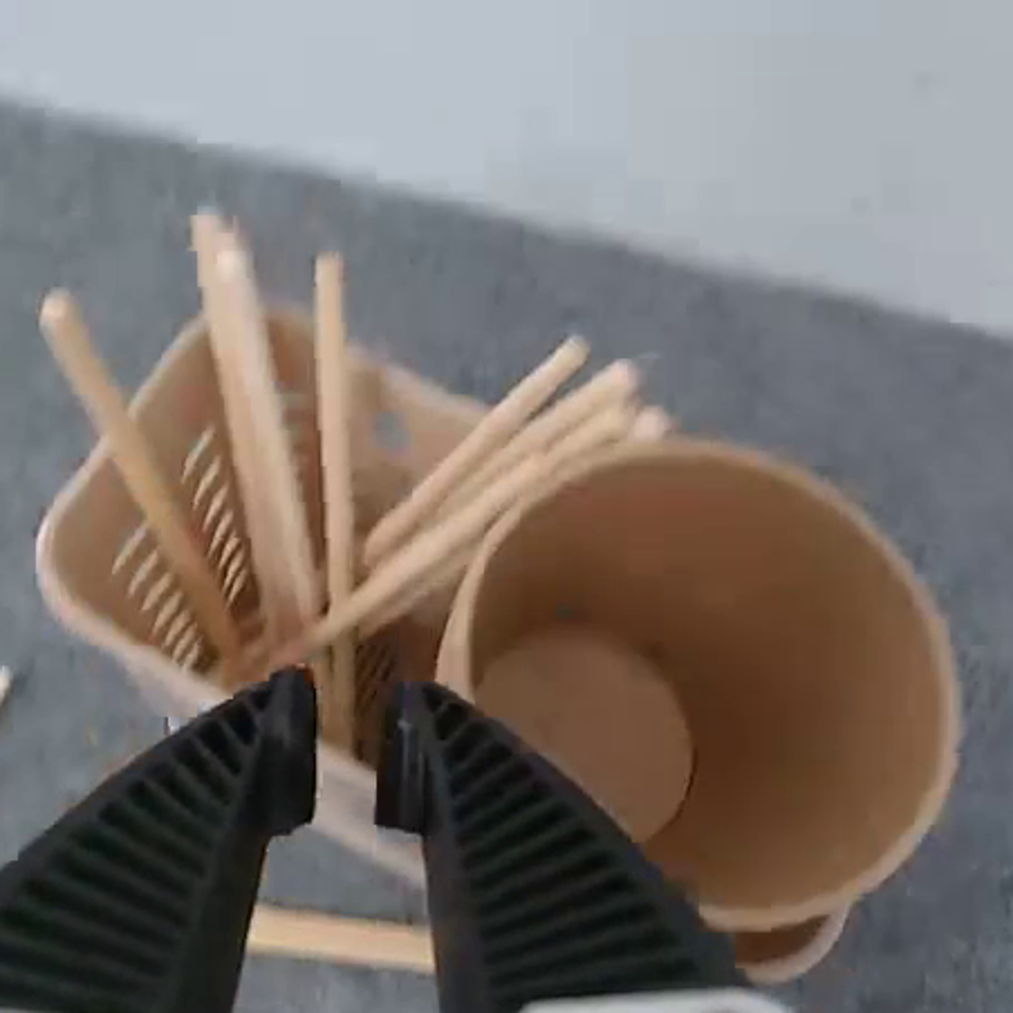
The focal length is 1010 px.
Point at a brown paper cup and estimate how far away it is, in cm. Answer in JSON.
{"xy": [698, 628], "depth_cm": 20.9}
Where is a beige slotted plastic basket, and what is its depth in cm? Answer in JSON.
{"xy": [104, 581], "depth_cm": 19.3}
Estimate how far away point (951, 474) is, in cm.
38.4
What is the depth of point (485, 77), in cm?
36.1
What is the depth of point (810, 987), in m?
0.31
